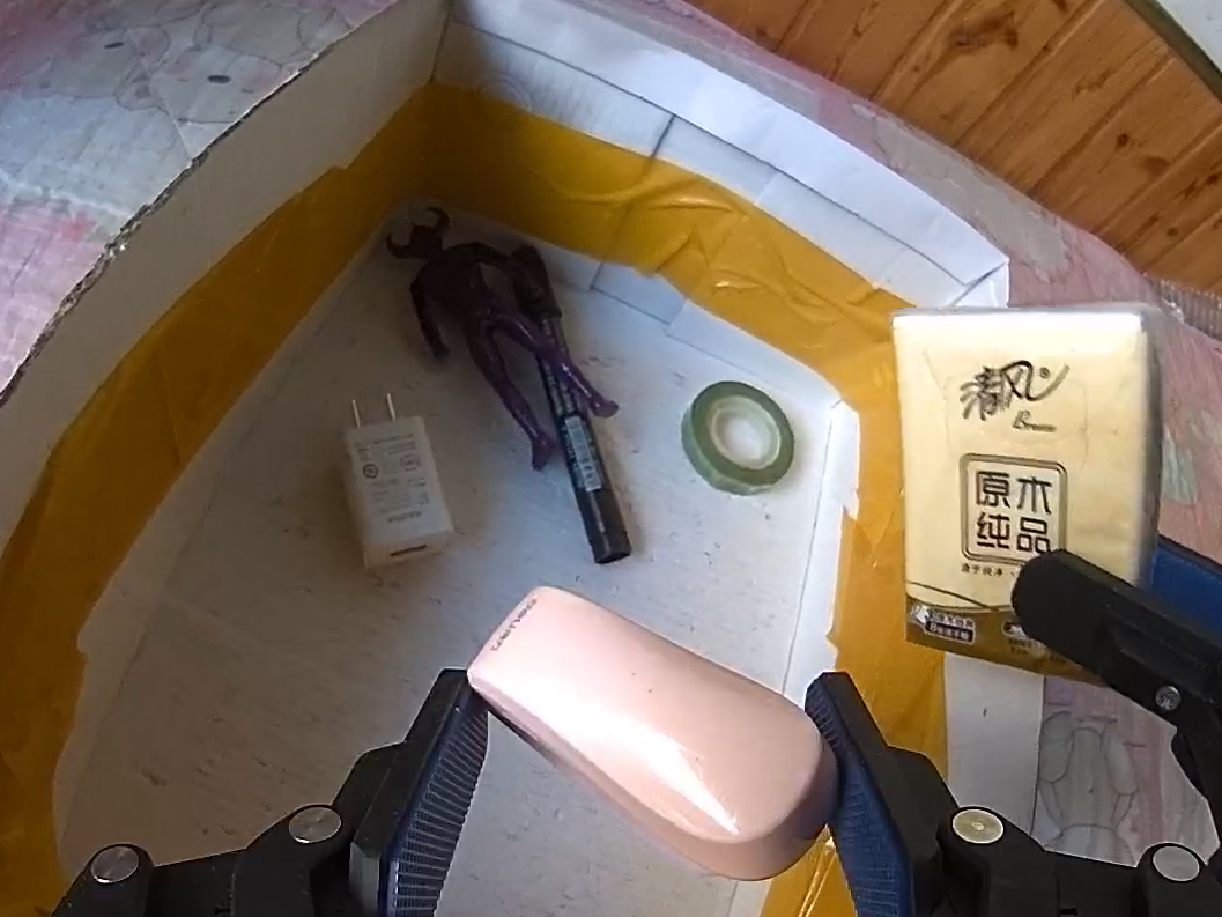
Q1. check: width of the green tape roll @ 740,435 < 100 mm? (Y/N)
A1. Y

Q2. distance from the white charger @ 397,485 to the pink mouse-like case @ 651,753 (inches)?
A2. 5.9

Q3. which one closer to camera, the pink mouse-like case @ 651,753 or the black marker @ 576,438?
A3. pink mouse-like case

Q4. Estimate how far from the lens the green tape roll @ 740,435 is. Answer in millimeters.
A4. 290

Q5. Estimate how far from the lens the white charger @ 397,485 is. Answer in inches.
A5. 8.4

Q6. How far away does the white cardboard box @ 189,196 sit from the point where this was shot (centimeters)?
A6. 11.9

